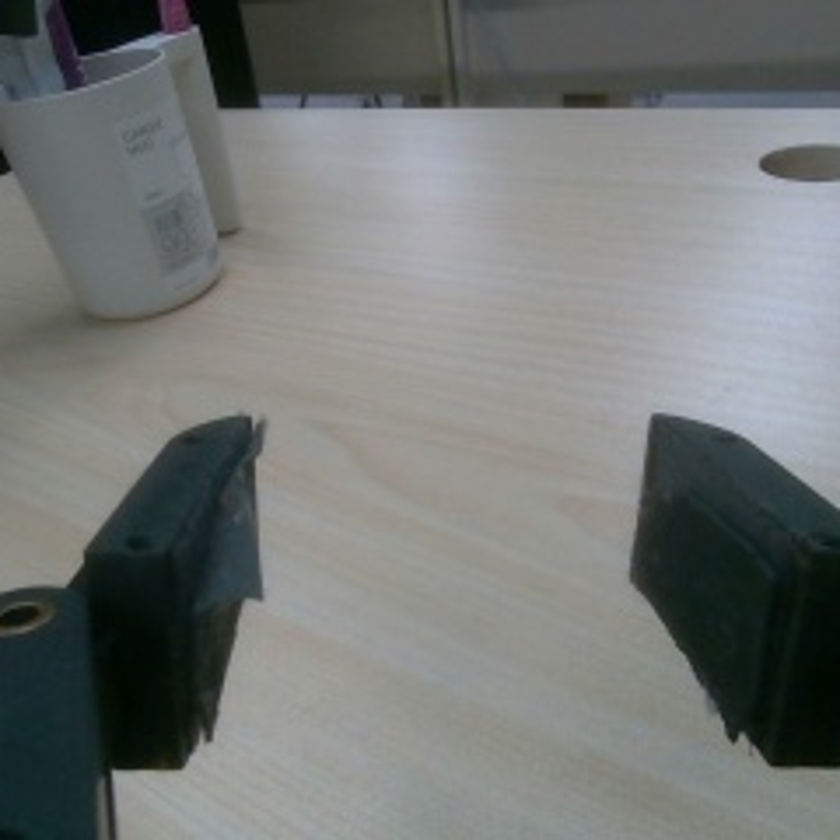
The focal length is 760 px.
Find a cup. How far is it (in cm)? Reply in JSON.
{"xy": [96, 141], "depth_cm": 29.2}
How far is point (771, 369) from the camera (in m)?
0.235
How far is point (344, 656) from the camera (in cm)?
17.6
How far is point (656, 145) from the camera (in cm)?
40.7
